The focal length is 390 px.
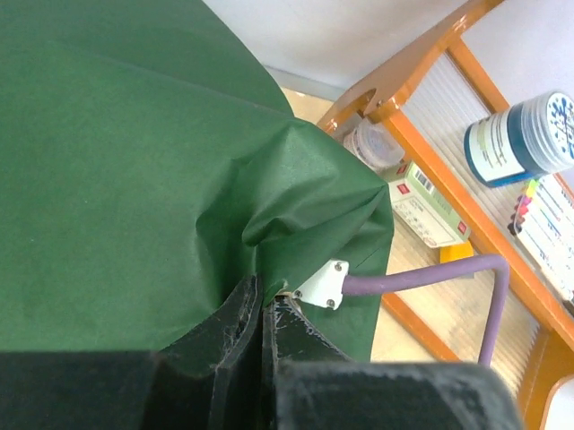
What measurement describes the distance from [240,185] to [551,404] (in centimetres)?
67.1

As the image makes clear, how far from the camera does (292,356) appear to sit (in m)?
0.07

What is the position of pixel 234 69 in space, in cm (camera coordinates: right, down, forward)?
(-2.5, -6.8, 18.0)

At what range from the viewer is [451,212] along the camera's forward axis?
0.45 meters

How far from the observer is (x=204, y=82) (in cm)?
17.0

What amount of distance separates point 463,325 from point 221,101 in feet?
1.64

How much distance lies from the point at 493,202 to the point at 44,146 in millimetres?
354

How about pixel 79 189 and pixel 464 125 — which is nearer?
pixel 79 189

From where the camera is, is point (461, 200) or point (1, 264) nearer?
point (1, 264)

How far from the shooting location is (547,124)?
0.29 metres

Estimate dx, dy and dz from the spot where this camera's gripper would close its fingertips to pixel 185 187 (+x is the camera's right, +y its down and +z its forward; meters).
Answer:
(-0.033, -0.036, 0.006)

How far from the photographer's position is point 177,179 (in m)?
0.15

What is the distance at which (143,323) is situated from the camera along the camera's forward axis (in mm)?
152

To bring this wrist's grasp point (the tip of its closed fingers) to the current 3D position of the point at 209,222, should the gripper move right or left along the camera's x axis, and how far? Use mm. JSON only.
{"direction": "left", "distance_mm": 23}

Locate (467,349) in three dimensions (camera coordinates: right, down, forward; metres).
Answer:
(0.249, 0.186, 0.529)

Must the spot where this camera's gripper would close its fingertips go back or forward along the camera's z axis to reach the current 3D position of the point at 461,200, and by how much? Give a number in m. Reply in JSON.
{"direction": "forward", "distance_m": 0.177}

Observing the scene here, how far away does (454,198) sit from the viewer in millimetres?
323

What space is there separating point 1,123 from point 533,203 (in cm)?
41.0

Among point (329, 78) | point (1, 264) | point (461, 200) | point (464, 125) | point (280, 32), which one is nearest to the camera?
point (1, 264)

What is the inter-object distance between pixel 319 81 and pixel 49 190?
1.315 feet

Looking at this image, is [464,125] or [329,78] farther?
[329,78]

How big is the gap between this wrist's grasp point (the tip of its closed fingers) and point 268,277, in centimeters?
0.8

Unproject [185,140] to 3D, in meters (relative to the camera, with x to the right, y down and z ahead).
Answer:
(-0.041, -0.030, 0.156)

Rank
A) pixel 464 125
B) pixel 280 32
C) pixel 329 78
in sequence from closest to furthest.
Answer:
pixel 464 125 → pixel 280 32 → pixel 329 78

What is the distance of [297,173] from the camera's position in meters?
0.15

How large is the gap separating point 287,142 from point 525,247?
0.970 feet

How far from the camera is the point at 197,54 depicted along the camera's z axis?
175 millimetres
